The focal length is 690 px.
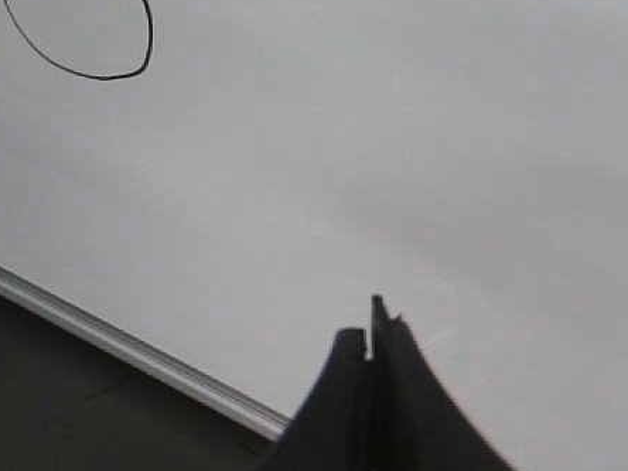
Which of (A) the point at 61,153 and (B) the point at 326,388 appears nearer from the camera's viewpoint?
(B) the point at 326,388

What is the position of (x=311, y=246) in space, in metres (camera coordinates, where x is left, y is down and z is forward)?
(0.001, 0.006, 0.370)

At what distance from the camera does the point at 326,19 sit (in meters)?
0.333

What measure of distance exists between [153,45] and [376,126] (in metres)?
0.133

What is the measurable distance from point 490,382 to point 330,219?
4.50 inches

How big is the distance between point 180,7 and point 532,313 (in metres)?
0.236

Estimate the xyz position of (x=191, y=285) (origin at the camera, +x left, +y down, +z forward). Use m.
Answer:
(0.070, 0.028, 0.410)

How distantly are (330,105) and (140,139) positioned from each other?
117mm

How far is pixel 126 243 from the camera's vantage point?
1.381 feet

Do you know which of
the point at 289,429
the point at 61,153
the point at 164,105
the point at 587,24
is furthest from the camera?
the point at 61,153

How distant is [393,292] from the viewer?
1.172ft

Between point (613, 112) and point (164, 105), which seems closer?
point (613, 112)

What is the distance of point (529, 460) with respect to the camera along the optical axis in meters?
0.351

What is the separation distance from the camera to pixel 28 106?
1.384 feet

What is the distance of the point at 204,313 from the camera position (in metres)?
0.412

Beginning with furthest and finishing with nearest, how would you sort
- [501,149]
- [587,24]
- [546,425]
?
[546,425] → [501,149] → [587,24]

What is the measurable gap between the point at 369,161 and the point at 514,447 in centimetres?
16.1

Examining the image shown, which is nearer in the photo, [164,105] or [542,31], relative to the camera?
[542,31]

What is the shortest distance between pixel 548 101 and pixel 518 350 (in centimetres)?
12.1

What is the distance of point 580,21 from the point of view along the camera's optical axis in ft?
0.938

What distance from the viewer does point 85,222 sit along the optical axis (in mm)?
429

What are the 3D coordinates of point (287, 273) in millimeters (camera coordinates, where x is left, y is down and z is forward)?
(14, 21, 381)

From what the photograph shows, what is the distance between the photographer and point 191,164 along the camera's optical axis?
387mm
